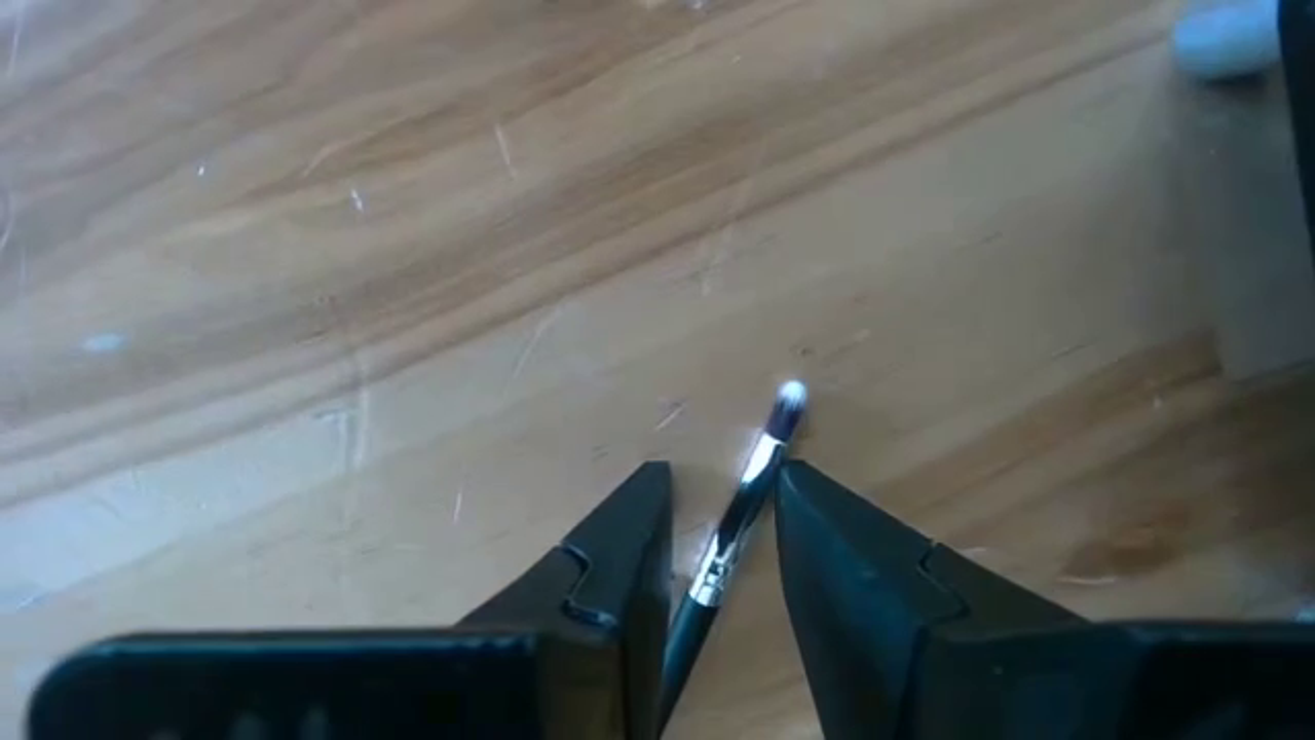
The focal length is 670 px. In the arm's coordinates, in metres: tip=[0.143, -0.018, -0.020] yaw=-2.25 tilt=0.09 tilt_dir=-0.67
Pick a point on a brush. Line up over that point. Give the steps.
Brush: at (744, 494)
Going straight down, the gripper lands at: (732, 480)
Gap right in the image ≈ 0.002 m
Gap up in the image ≈ -0.002 m
Image right, in the arm's axes = (cos(yaw), sin(yaw)) = (cos(-2.25), sin(-2.25)) = (-0.628, -0.778)
Image up, in the arm's axes = (-sin(yaw), cos(yaw)) = (0.778, -0.628)
Move = gap right · image right + gap up · image up = 0.002 · (-0.628, -0.778) + (-0.002) · (0.778, -0.628) = (-0.003, 0.000) m
New position = tip + move = (0.143, -0.018) + (-0.003, 0.000) = (0.140, -0.018) m
Length of the move = √((-0.003)² + 0.000²) = 0.003 m
Already lined up (within 0.02 m)? 0.003 < 0.02, so yes
